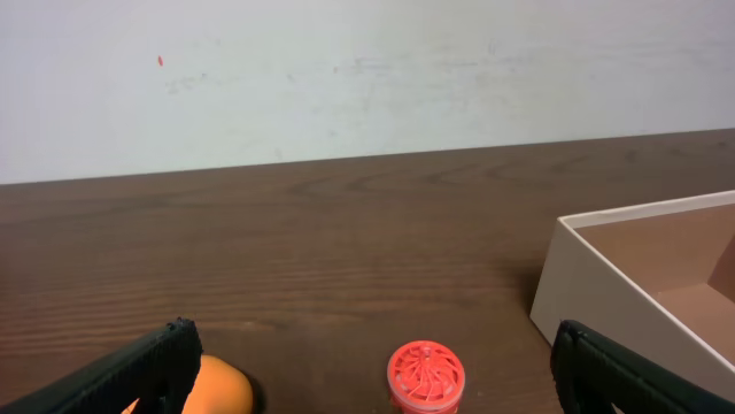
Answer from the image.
**Question:** What's the planar correction from the current tool axis to the orange toy seen at (224, 389)?
1) right 8.4 centimeters, then up 11.7 centimeters
2) left 8.4 centimeters, then up 11.7 centimeters
3) left 8.4 centimeters, then down 11.7 centimeters
4) right 8.4 centimeters, then down 11.7 centimeters
**Answer:** 3) left 8.4 centimeters, then down 11.7 centimeters

**Question:** Does the red round toy seen at (427, 376) lie on the left-hand or right-hand side of the gripper?
1) right
2) left
**Answer:** 1) right

**Question:** Tell me whether the jaws would still fall short of the orange toy seen at (224, 389) once pushed 12 centimeters along their axis.
1) Yes
2) No
**Answer:** 2) No

**Question:** Looking through the gripper camera, what's the vertical distance between the gripper's aim line and the red round toy seen at (427, 376)?
1) up 13.6 centimeters
2) down 13.6 centimeters
**Answer:** 2) down 13.6 centimeters

